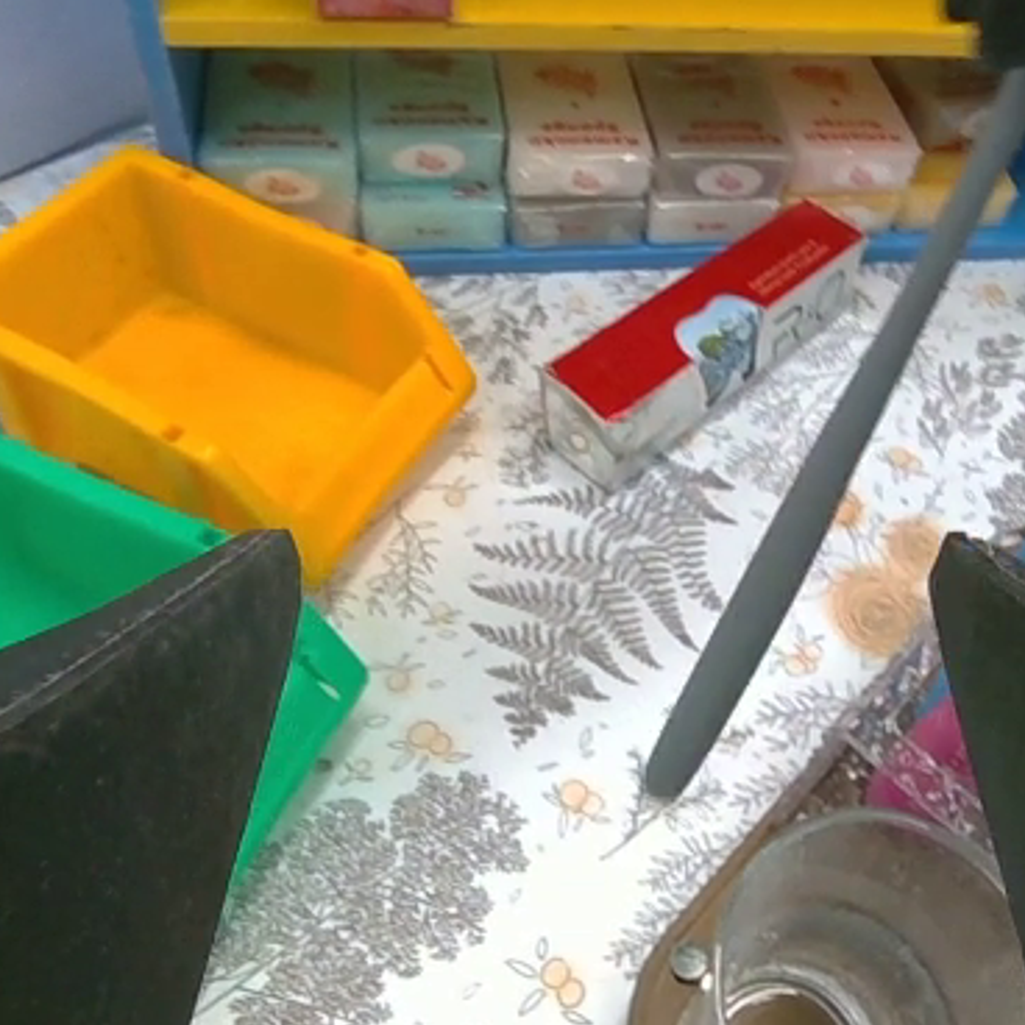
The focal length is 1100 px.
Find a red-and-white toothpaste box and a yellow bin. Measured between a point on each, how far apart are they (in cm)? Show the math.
Red-and-white toothpaste box: pixel (628, 391), depth ≈ 46.4 cm
Yellow bin: pixel (218, 355), depth ≈ 50.1 cm
Gap in the image plane ≈ 18.9 cm
Depth gap = 50.1 − 46.4 = 3.7 cm
Straight-line distance = √(gap in the image plane² + depth gap²) = √(18.9² + 3.7²) = 19.3 cm
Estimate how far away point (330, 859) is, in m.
0.371
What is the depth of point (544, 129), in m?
0.534
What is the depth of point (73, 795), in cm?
9.0
